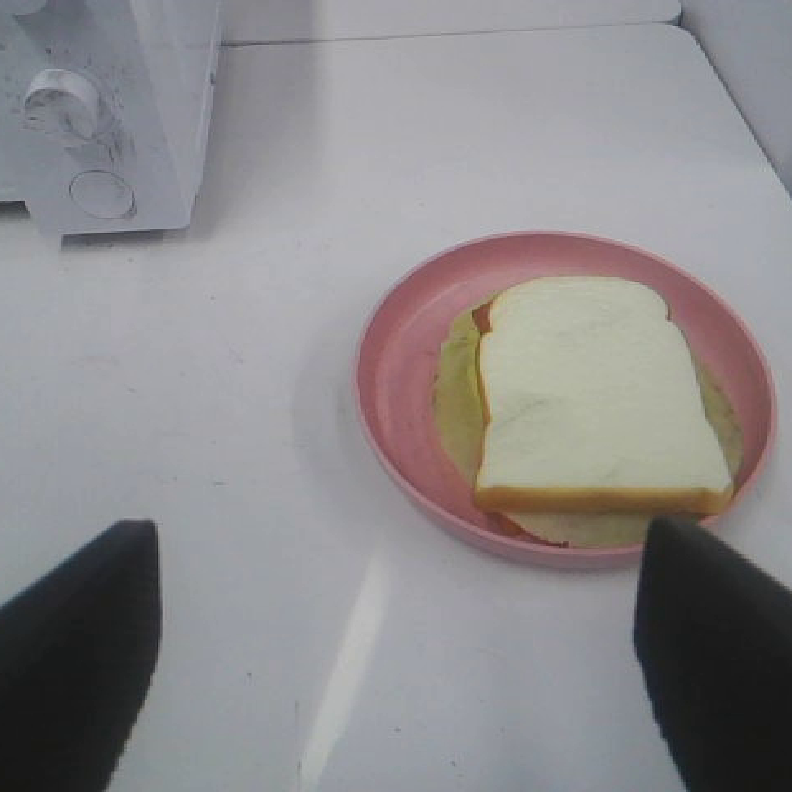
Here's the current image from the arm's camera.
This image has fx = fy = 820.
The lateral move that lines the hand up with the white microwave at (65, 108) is six inches left.
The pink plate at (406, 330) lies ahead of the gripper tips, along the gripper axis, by thirteen inches.
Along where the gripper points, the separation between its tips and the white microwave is fourteen inches.
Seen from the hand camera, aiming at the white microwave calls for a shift up.
